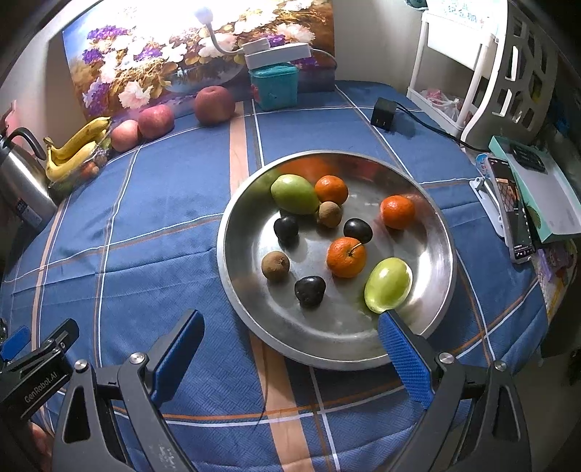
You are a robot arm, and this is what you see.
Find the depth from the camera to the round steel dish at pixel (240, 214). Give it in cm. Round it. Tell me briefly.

Around 22 centimetres.

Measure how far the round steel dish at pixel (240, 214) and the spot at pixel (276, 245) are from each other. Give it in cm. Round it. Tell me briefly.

About 5 centimetres apart.

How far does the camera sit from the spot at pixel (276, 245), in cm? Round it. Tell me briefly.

Maybe 22 centimetres.

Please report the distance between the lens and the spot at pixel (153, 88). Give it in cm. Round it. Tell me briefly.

31 centimetres or so.

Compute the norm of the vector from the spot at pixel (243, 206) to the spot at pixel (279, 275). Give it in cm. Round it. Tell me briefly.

About 8 centimetres, straight-line.

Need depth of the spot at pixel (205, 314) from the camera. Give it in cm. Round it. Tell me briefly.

Roughly 19 centimetres.

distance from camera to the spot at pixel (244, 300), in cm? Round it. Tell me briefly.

The spot at pixel (244, 300) sits about 17 centimetres away.

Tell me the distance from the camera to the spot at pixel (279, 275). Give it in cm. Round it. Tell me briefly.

Its depth is about 20 centimetres.

